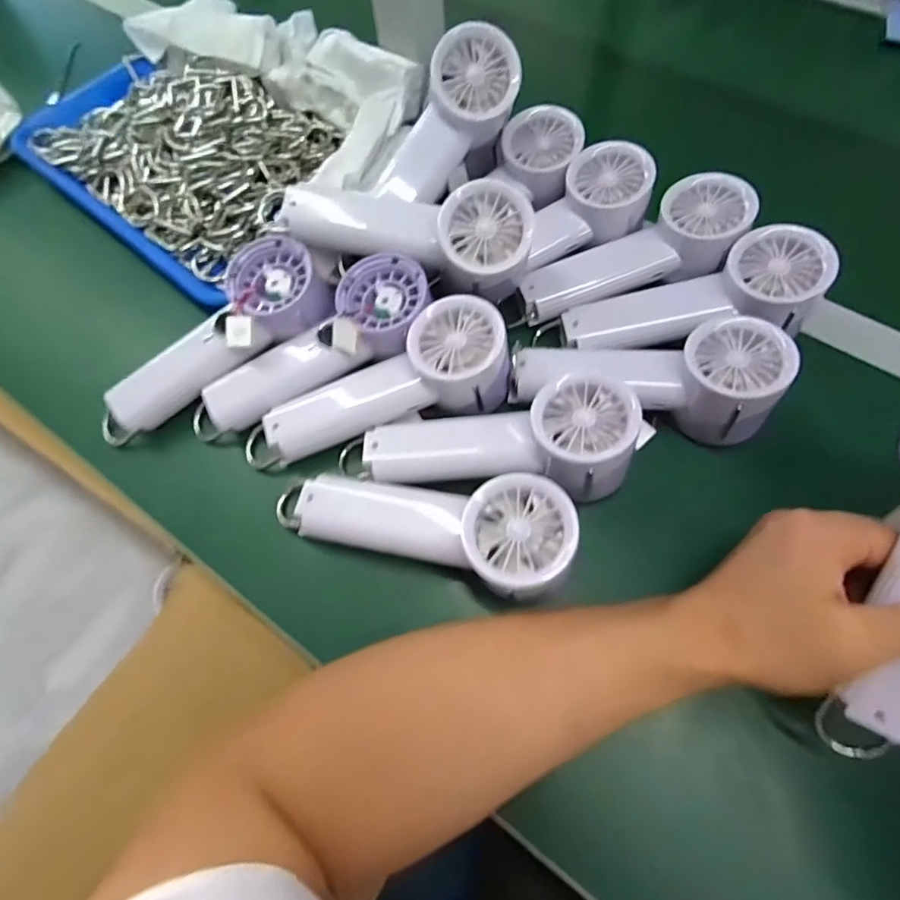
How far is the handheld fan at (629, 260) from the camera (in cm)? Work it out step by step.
Endpoints: (527, 324), (751, 184)
Real size ≈ 19.7 cm
Size in the image = √((751 − 527)² + (324 − 184)²) = 264 px
Focal length ≈ 520 px
Distance = focal length × real size / size in the image = 520 × 19.7 / 264 = 38.8 cm
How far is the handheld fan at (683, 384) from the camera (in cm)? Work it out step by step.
Endpoints: (511, 380), (794, 380)
Real size ≈ 19.3 cm
Size in the image = 794 − 511 = 283 px
Distance = focal length × real size / size in the image = 520 × 19.3 / 283 = 35.5 cm
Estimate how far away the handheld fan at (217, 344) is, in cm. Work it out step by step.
Endpoints: (103, 405), (332, 256)
Real size ≈ 19.7 cm
Size in the image = √((332 − 103)² + (405 − 256)²) = 273 px
Distance = focal length × real size / size in the image = 520 × 19.7 / 273 = 37.5 cm
